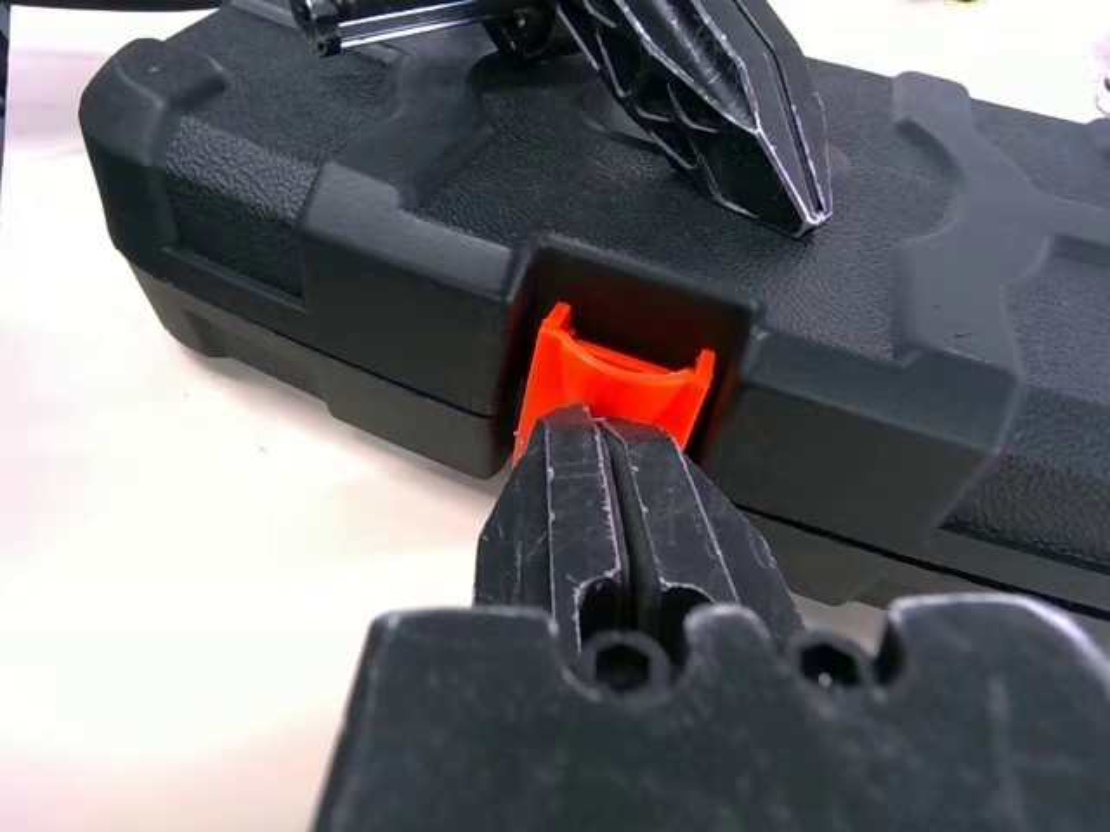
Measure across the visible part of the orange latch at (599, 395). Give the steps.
True size ≈ 2.7 cm
Endpoints: (528, 377), (694, 419)
Apparent size = √((694 − 528)² + (419 − 377)²) = 171 px
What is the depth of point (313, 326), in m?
0.128
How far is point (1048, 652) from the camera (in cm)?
4.7
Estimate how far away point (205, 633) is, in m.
0.123
